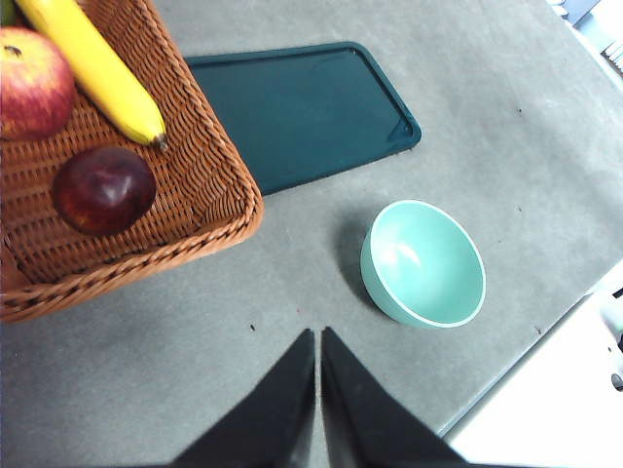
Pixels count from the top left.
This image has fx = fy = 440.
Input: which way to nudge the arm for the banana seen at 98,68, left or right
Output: left
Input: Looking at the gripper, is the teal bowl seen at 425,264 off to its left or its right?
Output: right
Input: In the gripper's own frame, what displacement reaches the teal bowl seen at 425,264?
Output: right: 10.8 cm / down: 11.6 cm / forward: 30.6 cm
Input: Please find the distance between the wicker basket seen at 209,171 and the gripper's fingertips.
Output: approximately 25.9 cm
